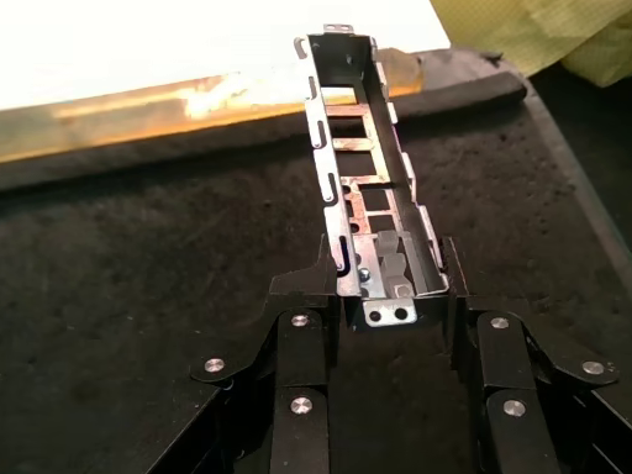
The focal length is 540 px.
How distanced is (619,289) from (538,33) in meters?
0.278

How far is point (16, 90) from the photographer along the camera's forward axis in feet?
1.351

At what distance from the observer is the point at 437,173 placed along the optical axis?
12.16 inches

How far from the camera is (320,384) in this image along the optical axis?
0.295ft

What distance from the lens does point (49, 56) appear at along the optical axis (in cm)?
43.2

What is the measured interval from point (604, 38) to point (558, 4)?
1.88 inches

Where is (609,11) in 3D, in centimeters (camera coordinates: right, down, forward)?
(23.5, -18.1, 41.4)

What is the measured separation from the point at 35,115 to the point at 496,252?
0.286 meters

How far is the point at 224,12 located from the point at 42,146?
19.8cm

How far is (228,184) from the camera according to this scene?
1.014 feet

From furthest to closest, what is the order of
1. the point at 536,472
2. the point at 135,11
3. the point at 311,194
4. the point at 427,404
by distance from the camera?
the point at 135,11 → the point at 311,194 → the point at 427,404 → the point at 536,472

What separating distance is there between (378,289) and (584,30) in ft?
1.322

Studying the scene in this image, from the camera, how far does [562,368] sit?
0.092 metres

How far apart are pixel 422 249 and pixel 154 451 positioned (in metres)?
0.086

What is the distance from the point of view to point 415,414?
0.775ft

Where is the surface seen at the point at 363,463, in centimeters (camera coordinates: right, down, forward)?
(2.0, 9.7, 22.6)

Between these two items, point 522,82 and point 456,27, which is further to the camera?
point 456,27

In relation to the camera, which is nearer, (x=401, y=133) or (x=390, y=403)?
(x=390, y=403)

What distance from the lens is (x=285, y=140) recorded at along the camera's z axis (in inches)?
12.68

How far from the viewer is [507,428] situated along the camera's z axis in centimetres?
7.9

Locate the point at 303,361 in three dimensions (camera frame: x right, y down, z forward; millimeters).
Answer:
(-2, 22, 96)

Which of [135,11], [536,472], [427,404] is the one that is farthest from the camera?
[135,11]
